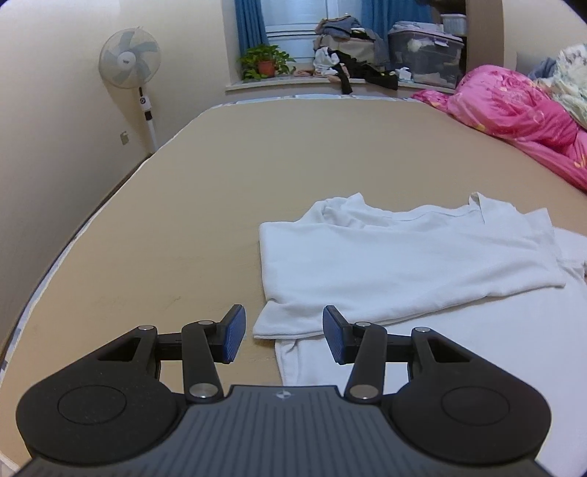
> How far away from the viewer does the spot at x=507, y=133 sit in centimeters?
around 74.9 cm
> How far away from the viewer does the spot at x=148, y=237 sit in centimeters?
around 39.7 cm
> How far away from the viewer does the spot at x=384, y=117 sit in centimeters?
around 90.0 cm
> How far away from the viewer does the spot at x=129, y=236 sit in centimeters?
around 40.5 cm
> How far away from the viewer does the spot at x=212, y=69 sit in centimeters?
around 161.3 cm
